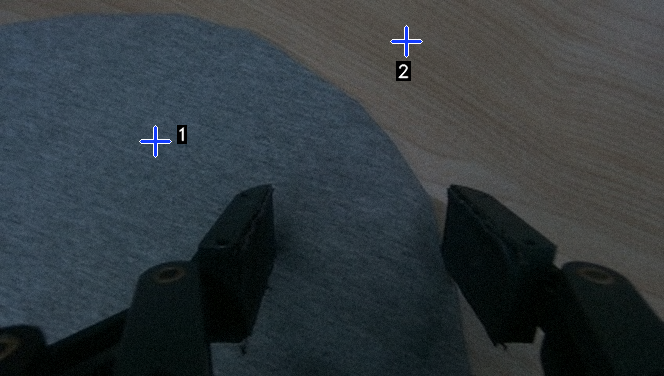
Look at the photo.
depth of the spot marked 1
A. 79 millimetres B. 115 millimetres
B. 115 millimetres
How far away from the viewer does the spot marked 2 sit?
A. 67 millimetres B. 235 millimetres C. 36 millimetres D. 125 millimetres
D. 125 millimetres
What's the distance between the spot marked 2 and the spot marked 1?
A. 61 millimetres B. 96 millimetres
B. 96 millimetres
